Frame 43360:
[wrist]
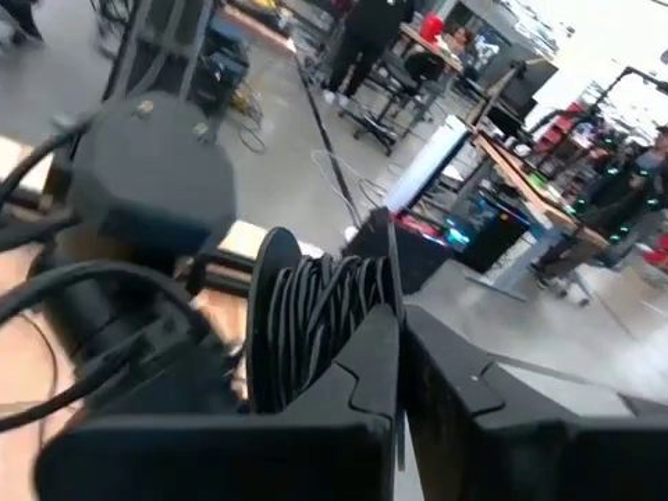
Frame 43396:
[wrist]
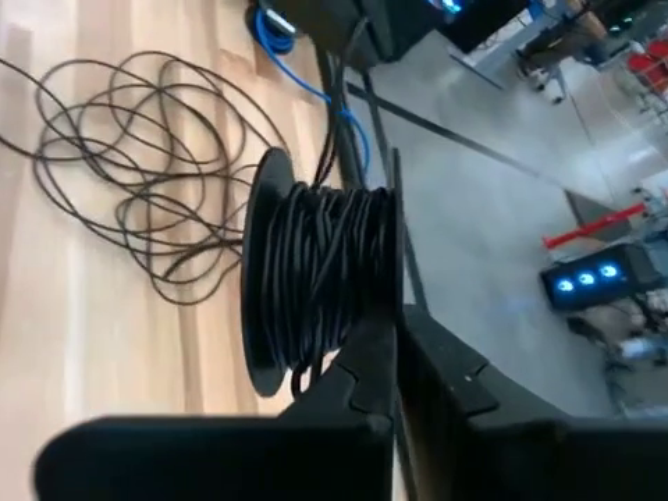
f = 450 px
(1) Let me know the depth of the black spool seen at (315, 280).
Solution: 0.12 m.
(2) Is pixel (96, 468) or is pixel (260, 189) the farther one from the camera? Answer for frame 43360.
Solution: Pixel (260, 189).
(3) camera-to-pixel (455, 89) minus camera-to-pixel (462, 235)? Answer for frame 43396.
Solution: 0.61 m.
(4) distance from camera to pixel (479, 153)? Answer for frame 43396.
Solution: 2.65 m.
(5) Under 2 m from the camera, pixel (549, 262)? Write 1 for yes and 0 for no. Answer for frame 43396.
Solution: 0
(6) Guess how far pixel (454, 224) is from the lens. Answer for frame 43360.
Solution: 3.44 m.
